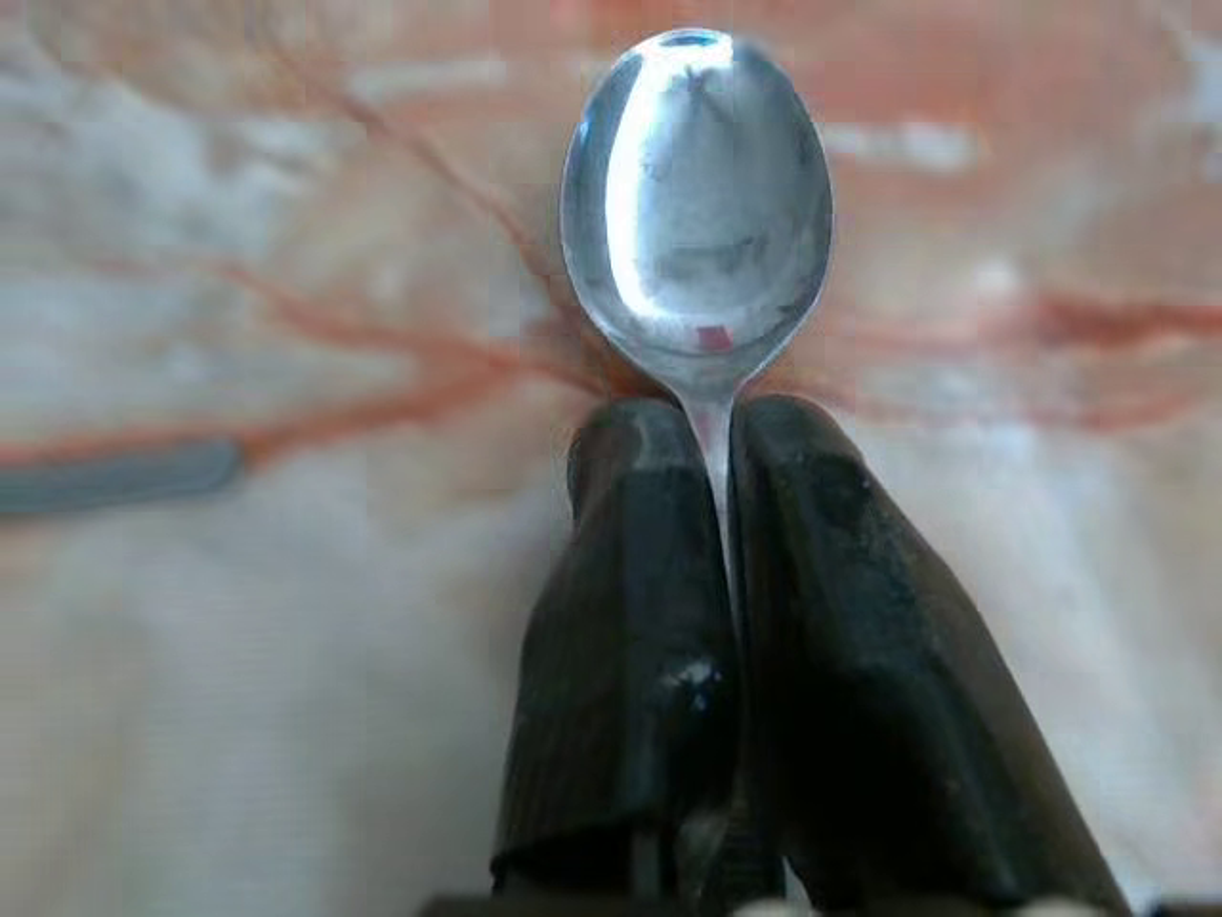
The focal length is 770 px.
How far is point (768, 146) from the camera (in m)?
0.128
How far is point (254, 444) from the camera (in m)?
0.126
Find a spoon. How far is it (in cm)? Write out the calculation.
Pixel: (699, 191)
Edge pixels: (572, 277), (791, 337)
Size in the image = √((791 − 572)² + (337 − 277)²) = 227 px
True size ≈ 3.8 cm
Depth = focal length × true size ÷ size in the image = 770 × 3.8 ÷ 227 = 12.9 cm
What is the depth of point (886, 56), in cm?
16.7
